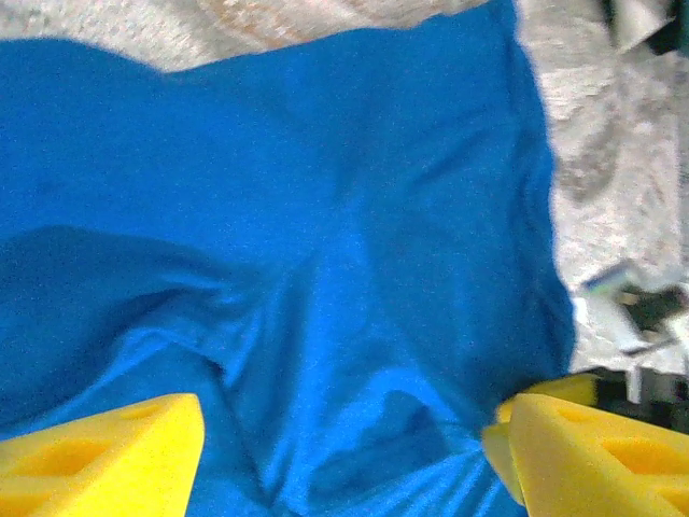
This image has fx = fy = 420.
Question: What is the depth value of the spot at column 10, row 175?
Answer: Depth: 121 millimeters.

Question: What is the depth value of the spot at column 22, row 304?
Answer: Depth: 124 millimeters.

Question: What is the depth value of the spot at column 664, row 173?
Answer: Depth: 420 millimeters.

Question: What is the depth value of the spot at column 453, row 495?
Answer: Depth: 235 millimeters.

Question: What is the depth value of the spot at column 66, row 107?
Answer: Depth: 128 millimeters.

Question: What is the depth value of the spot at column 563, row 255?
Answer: Depth: 312 millimeters.

